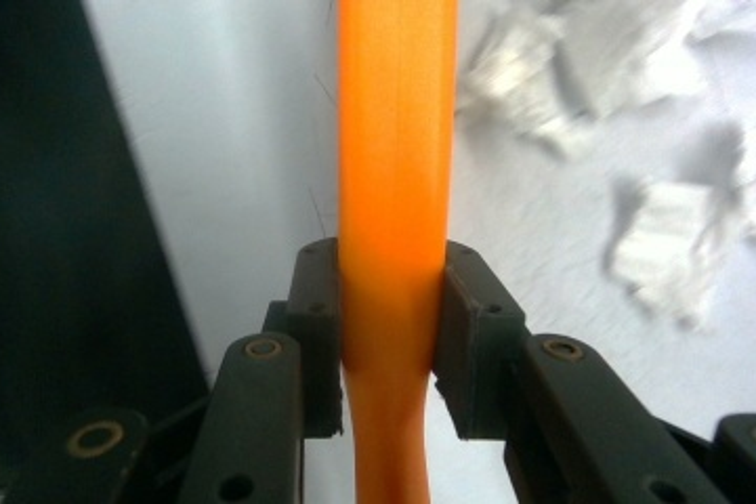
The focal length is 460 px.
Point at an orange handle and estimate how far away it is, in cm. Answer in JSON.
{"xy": [397, 32], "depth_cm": 8.0}
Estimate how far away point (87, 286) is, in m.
0.190
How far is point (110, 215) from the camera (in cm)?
18.4
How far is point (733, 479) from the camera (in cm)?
5.6
